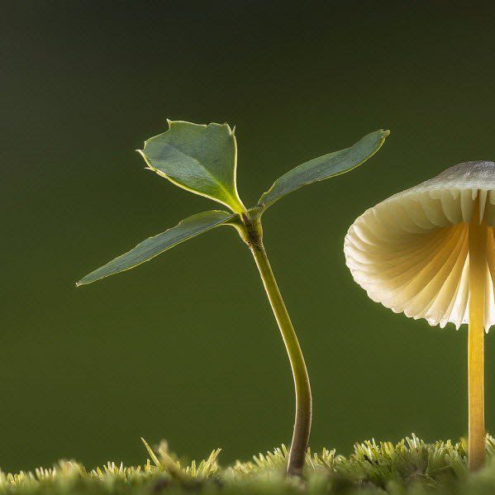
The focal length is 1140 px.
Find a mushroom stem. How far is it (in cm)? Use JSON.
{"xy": [475, 339], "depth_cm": 7.2}
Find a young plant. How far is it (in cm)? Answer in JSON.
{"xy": [216, 183], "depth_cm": 7.2}
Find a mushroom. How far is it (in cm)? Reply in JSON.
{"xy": [478, 262], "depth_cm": 7.4}
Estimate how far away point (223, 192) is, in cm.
7.2
